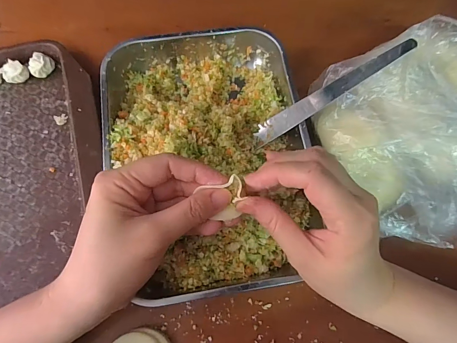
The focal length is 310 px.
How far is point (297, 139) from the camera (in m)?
0.267
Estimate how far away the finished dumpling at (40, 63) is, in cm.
33.8
